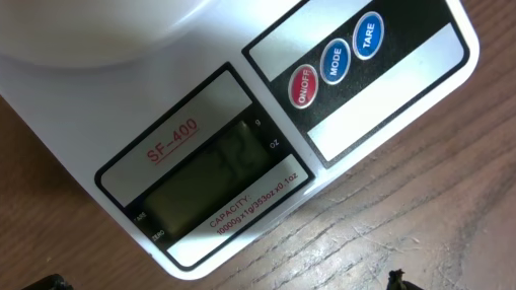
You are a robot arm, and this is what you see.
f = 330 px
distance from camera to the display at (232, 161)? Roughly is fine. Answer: ~13 centimeters
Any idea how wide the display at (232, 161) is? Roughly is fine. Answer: ~2 centimeters
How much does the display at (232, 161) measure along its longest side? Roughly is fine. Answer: ~5 centimeters
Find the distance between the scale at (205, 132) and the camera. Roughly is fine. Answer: ~12 centimeters
